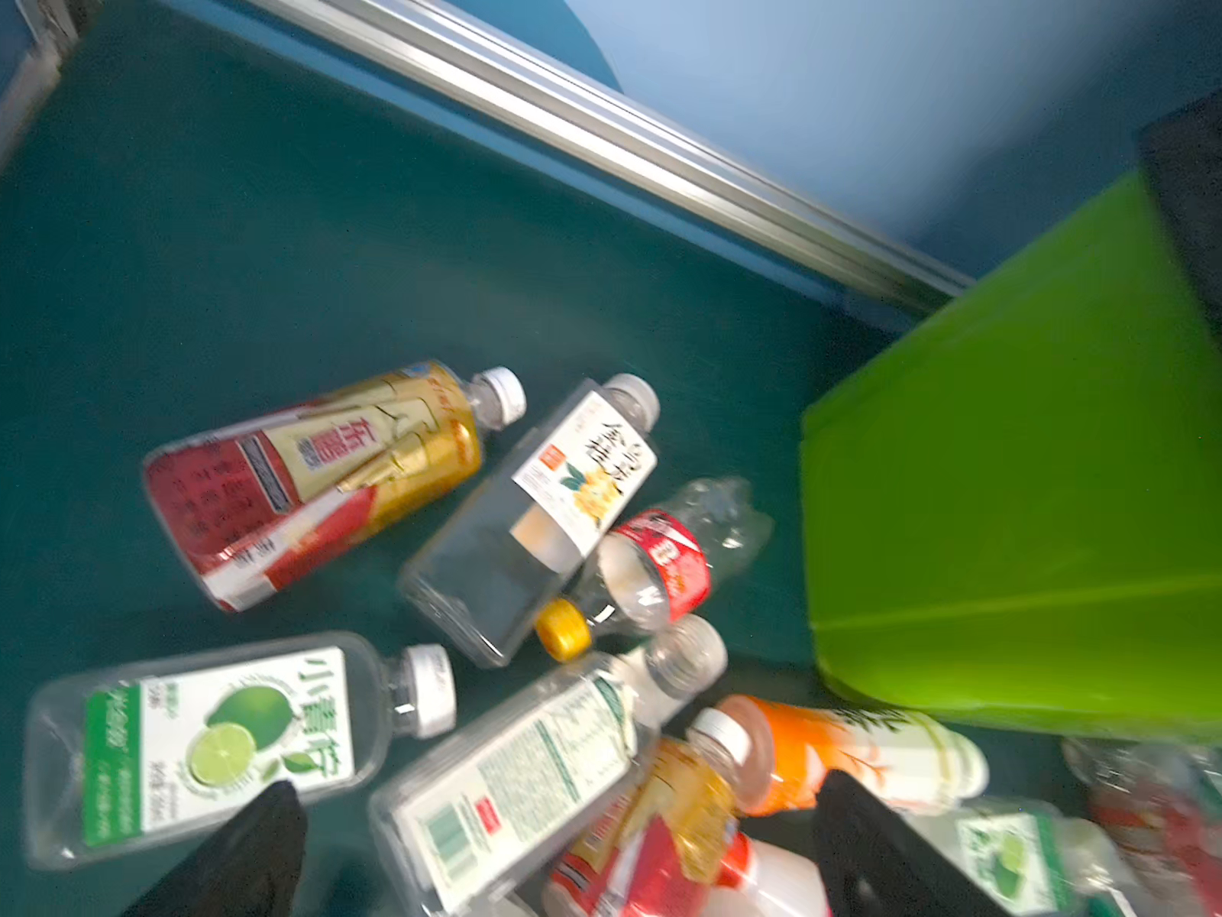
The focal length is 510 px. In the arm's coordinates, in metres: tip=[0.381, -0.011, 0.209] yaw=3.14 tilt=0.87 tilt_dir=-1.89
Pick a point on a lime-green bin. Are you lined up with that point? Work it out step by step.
Lime-green bin: pixel (1049, 485)
Going straight down, the gripper lands at: (425, 742)
Offset right in the picture ≈ 0.263 m
Offset up in the picture ≈ 0.102 m
Picture right, in the arm's axes = (cos(yaw), sin(yaw)) = (cos(3.14), sin(3.14)) = (-1.000, 0.002)
Picture up, in the arm's axes = (-sin(yaw), cos(yaw)) = (-0.002, -1.000)
Move = offset right × picture right + offset up × picture up = 0.263 × (-1.000, 0.002) + 0.102 × (-0.002, -1.000) = (-0.263, -0.101) m
Goal = tip + move = (0.381, -0.011) + (-0.263, -0.101) = (0.118, -0.112) m
Distance to move = √((-0.263)² + (-0.101)²) = 0.282 m
Lined up (within 0.02 m)? 0.282 ≥ 0.02, so no
